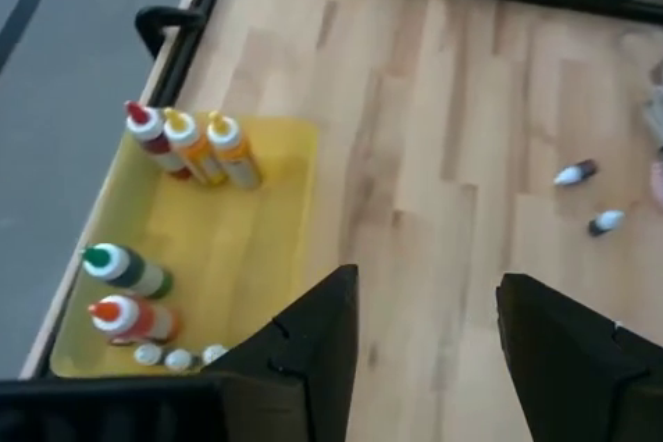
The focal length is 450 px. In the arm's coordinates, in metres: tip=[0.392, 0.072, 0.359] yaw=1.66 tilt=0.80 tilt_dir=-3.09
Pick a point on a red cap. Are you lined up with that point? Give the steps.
Red cap: at (136, 111)
Where the gripper would land if lowered straight down: (394, 392)
Gap right in the picture ≈ -0.230 m
Gap up in the picture ≈ 0.222 m
Picture right, in the arm's axes = (cos(yaw), sin(yaw)) = (cos(1.66), sin(1.66)) = (-0.089, 0.996)
Picture up, in the arm's axes = (-sin(yaw), cos(yaw)) = (-0.996, -0.089)
Move = gap right · picture right + gap up · picture up = -0.230 · (-0.089, 0.996) + 0.222 · (-0.996, -0.089) = (-0.201, -0.249) m
New position = tip + move = (0.392, 0.072) + (-0.201, -0.249) = (0.191, -0.177) m
Distance to move = √((-0.201)² + (-0.249)²) = 0.320 m
Lined up (within 0.02 m)? 0.320 ≥ 0.02, so no
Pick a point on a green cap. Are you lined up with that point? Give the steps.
Green cap: at (97, 255)
Where the gripper would land if lowered straight down: (394, 392)
Gap right in the picture ≈ -0.237 m
Gap up in the picture ≈ 0.093 m
Picture right, in the arm's axes = (cos(yaw), sin(yaw)) = (cos(1.66), sin(1.66)) = (-0.089, 0.996)
Picture up, in the arm's axes = (-sin(yaw), cos(yaw)) = (-0.996, -0.089)
Move = gap right · picture right + gap up · picture up = -0.237 · (-0.089, 0.996) + 0.093 · (-0.996, -0.089) = (-0.072, -0.244) m
New position = tip + move = (0.392, 0.072) + (-0.072, -0.244) = (0.320, -0.172) m
Distance to move = √((-0.072)² + (-0.244)²) = 0.254 m
Lined up (within 0.02 m)? 0.254 ≥ 0.02, so no
